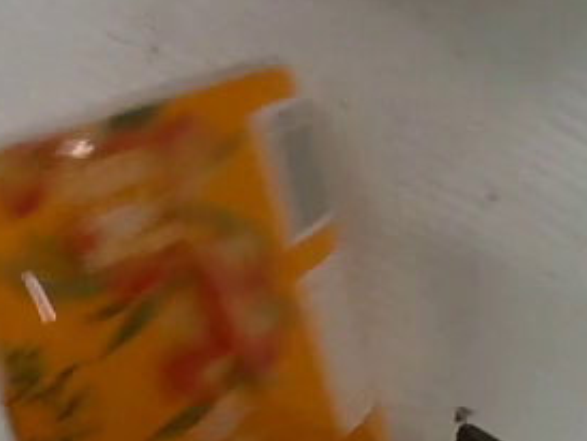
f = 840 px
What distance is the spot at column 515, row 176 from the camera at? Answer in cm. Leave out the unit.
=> 17.2
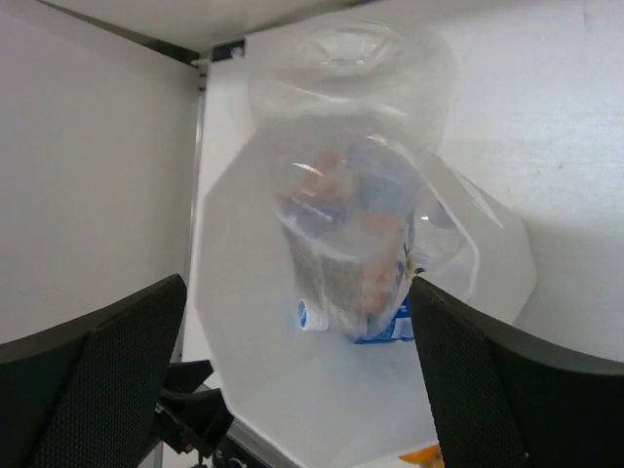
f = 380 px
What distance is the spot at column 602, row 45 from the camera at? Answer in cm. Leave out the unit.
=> 35.7
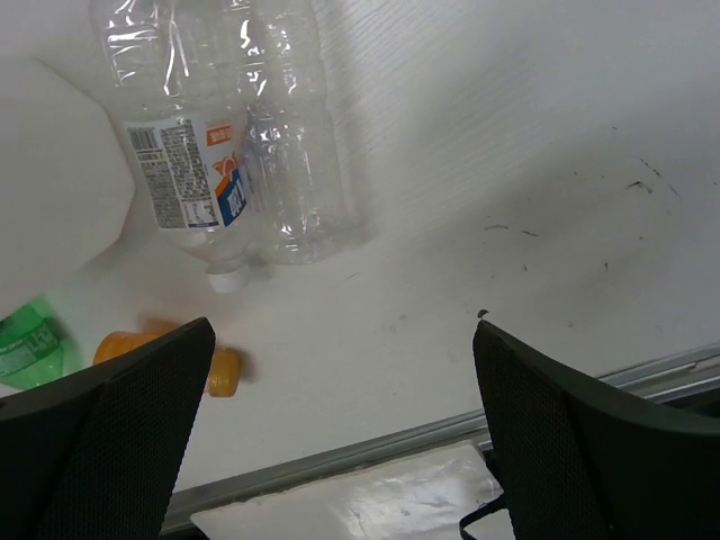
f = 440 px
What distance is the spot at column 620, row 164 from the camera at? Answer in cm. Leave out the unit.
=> 26.3
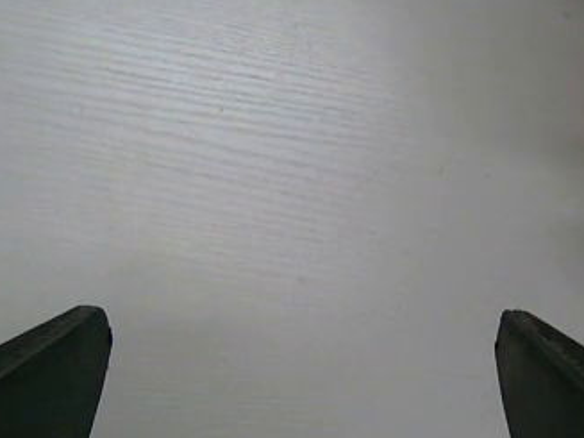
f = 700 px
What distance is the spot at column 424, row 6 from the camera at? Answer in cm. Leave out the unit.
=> 37.8
